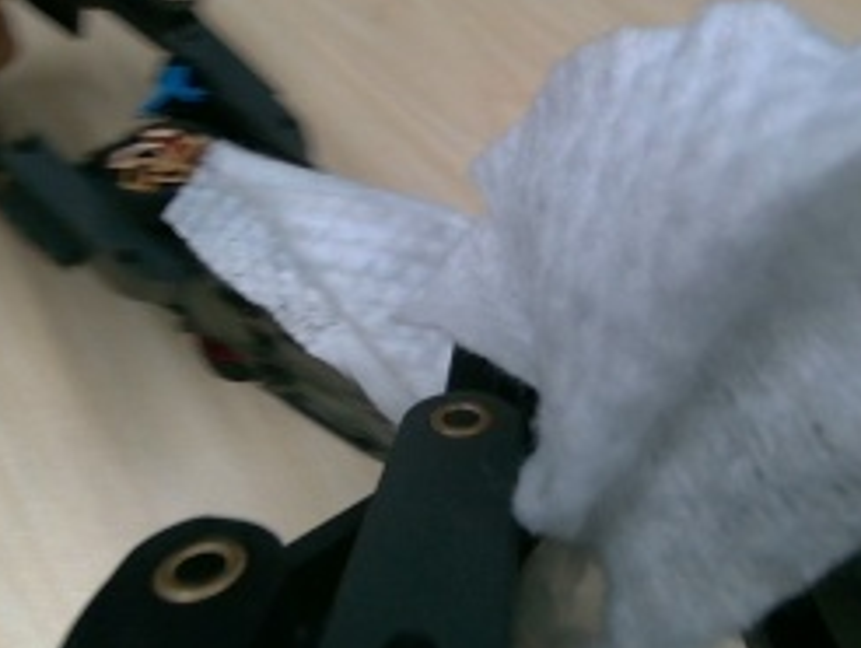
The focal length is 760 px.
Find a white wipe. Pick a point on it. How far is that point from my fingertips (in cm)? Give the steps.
Where the fingertips would meet: at (580, 286), depth ≈ 11.2 cm
White wipe: at (792, 278), depth ≈ 6.2 cm
Ahead = object depth - fingertip depth = 6.2 - 11.2 = -5.0 cm
Right of the fingertips ≈ 1.3 cm
Down from the fingertips ≈ -0.4 cm
Total distance = sqrt(ahead^2 + right^2 + down^2) = sqrt((-5.0)^2 + 1.3^2 + (-0.4)^2) = 5.2 cm
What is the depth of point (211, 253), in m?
0.14
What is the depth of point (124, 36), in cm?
27.3
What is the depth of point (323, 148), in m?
0.24
